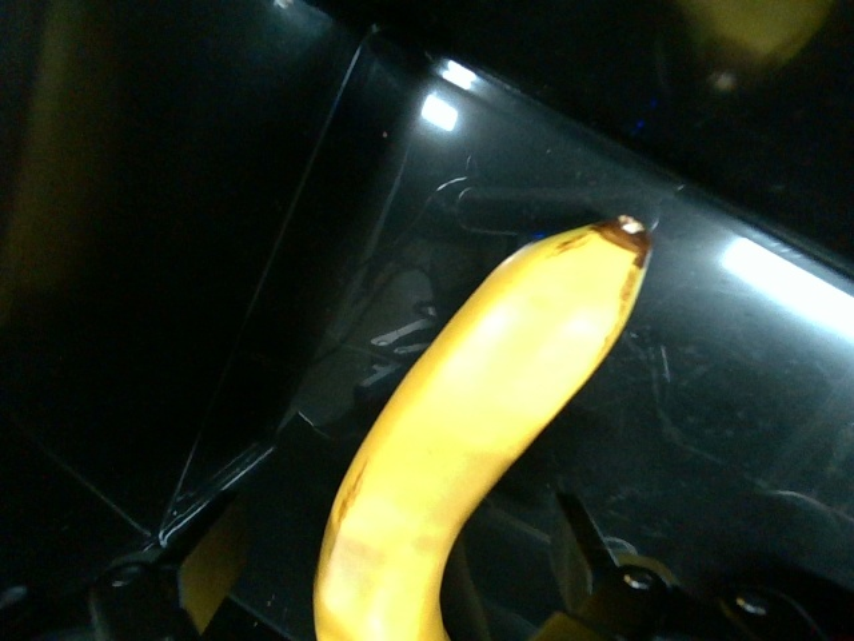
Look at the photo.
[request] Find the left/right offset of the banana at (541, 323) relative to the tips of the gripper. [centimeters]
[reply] 3.5 cm right
